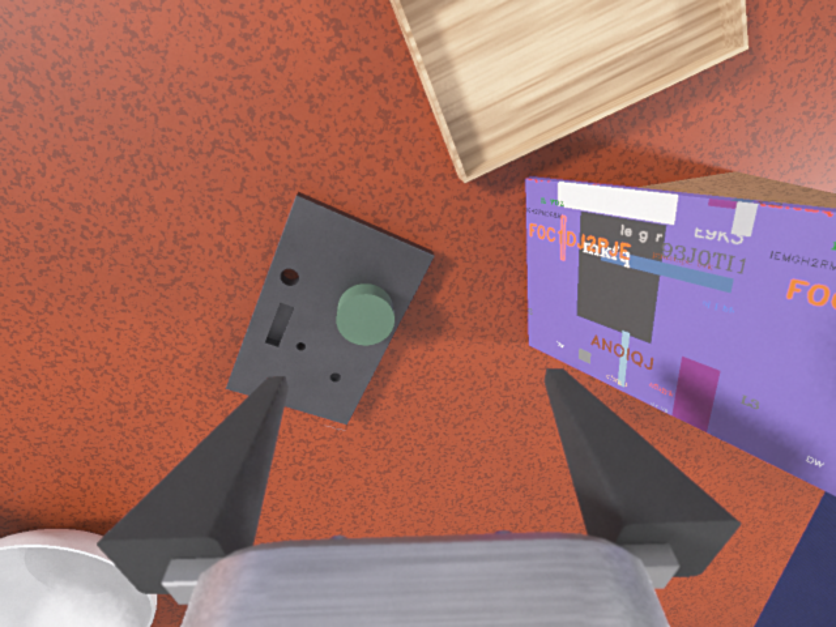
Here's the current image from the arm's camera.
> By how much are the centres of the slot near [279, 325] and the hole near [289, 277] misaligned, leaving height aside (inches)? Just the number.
1.3
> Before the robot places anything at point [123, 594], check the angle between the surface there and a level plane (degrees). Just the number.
32
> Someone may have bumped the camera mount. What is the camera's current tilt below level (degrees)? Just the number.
63
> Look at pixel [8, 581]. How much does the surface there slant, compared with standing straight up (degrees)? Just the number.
55
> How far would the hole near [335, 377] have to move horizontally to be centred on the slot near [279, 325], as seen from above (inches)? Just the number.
2.0
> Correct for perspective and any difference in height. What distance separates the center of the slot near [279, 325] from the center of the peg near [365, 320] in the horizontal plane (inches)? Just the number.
2.1
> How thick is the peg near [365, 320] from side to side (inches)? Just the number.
1.3
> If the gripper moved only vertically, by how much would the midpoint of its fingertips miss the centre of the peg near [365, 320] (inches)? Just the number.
1.4
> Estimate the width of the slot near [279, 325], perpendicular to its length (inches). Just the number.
0.4
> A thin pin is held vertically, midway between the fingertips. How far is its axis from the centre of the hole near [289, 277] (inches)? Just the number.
2.5
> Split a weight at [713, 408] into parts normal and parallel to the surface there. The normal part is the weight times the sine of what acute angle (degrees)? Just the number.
29
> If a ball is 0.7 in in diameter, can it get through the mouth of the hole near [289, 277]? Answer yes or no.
no
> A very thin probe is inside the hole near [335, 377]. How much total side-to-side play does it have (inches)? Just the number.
0.3
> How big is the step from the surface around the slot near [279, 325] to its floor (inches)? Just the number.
0.3
